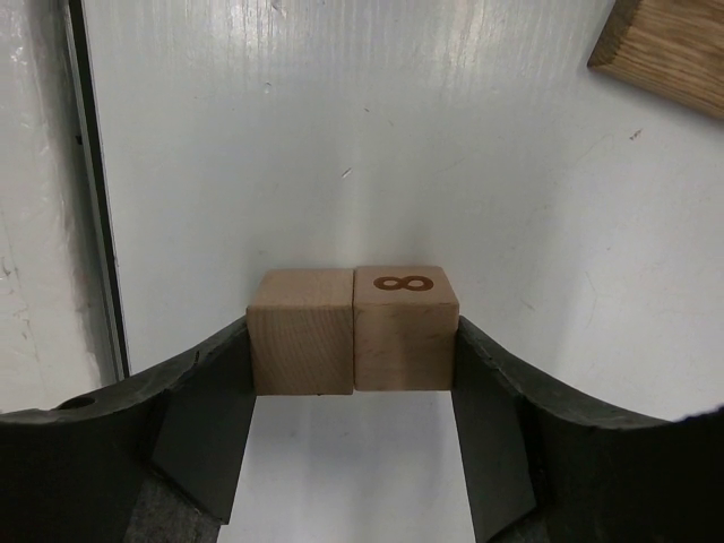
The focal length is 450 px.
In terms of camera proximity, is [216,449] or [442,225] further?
[442,225]

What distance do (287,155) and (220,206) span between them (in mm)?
28

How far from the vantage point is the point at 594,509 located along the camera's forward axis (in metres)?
0.056

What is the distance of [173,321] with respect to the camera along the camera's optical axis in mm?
157

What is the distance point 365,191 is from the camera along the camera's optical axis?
14.4cm

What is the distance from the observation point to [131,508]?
7.0 cm

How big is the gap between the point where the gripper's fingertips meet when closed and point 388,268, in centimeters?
2.2

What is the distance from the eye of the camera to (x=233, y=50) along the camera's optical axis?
0.128m

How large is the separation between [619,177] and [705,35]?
0.140 ft

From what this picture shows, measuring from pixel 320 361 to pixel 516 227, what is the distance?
0.257ft

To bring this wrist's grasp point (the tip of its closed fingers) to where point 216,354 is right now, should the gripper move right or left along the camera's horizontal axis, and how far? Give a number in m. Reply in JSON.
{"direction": "left", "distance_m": 0.032}

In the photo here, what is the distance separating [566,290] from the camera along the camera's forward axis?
0.519 ft

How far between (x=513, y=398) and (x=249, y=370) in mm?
80

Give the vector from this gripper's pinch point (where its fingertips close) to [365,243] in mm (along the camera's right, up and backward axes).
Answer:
(4, 27, 0)

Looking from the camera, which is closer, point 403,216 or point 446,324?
point 446,324

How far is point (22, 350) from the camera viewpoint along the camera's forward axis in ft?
0.503

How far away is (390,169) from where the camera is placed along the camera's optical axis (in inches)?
5.57

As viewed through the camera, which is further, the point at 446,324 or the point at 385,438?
the point at 385,438

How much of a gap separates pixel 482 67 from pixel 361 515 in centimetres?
18.2

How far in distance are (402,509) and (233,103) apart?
0.174 meters

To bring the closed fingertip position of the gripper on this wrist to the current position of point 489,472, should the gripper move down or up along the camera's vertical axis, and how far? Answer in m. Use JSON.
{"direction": "down", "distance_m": 0.025}

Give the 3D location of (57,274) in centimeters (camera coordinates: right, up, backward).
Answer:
(-10.4, -0.2, -14.5)

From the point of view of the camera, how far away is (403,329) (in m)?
0.125

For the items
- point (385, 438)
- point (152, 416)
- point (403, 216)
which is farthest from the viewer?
point (385, 438)

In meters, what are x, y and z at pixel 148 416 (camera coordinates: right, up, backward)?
(-0.038, -0.025, -0.074)

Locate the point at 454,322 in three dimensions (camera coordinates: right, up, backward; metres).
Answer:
(0.023, -0.015, -0.125)

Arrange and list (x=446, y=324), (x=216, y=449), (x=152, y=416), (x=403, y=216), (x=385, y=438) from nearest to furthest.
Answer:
(x=152, y=416)
(x=216, y=449)
(x=446, y=324)
(x=403, y=216)
(x=385, y=438)
